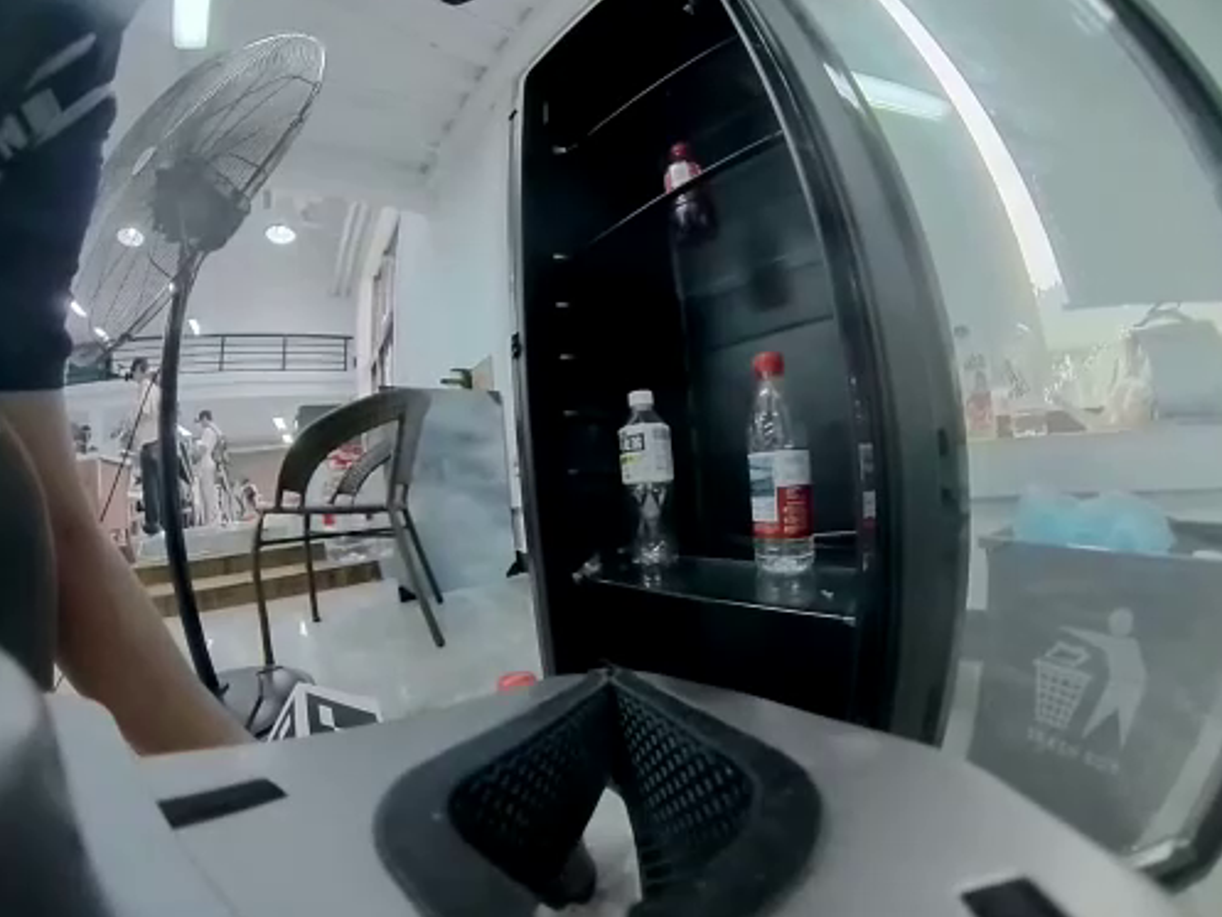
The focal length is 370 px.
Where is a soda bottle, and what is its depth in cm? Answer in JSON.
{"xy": [780, 453], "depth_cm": 35.7}
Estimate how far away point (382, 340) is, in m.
5.29
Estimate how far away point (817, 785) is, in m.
0.06
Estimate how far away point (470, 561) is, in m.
1.49
